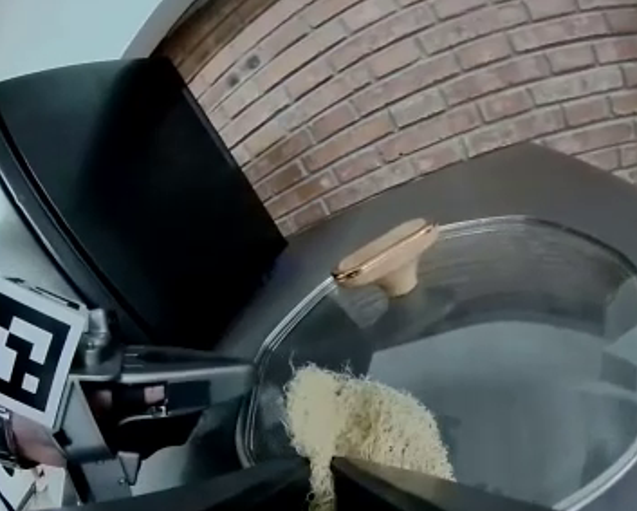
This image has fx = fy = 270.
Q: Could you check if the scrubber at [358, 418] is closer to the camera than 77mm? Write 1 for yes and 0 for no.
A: 0
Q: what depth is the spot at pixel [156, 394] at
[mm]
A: Depth: 141mm.
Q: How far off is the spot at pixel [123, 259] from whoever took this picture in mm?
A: 307mm or so.
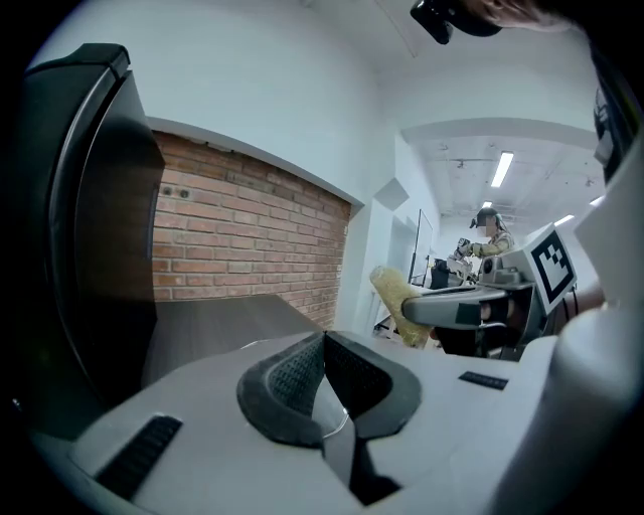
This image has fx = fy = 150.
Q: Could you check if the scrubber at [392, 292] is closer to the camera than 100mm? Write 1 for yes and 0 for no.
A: 0
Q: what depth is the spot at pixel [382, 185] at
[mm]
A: Depth: 1002mm.
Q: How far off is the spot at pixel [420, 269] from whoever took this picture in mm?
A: 2013mm or so.
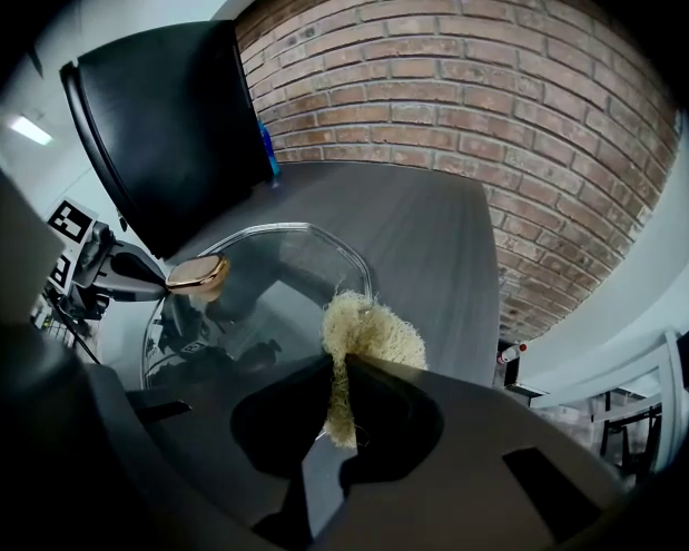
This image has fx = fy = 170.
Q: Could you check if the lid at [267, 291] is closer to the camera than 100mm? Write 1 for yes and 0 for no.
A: 0
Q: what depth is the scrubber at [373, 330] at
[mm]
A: Depth: 113mm.
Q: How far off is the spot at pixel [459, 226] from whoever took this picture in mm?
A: 221mm or so.
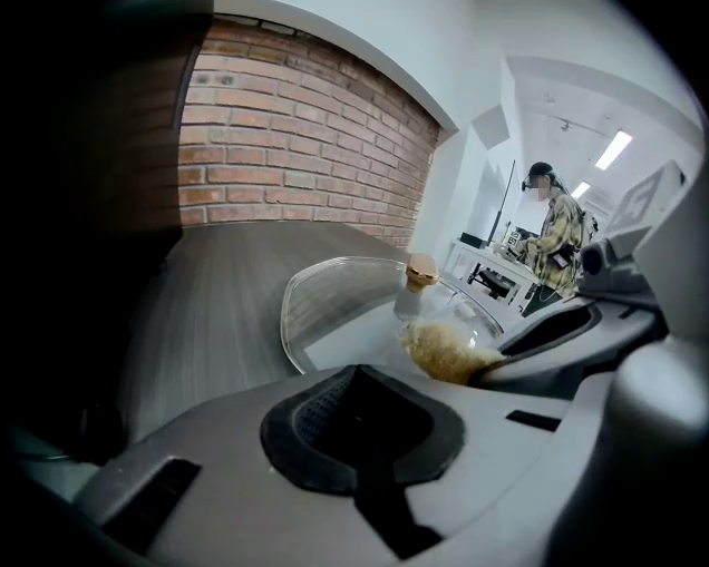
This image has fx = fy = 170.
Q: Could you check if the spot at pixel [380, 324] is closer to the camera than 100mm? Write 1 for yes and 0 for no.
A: 0
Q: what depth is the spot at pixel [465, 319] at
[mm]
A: Depth: 218mm.
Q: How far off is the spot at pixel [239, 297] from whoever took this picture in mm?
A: 178mm or so.
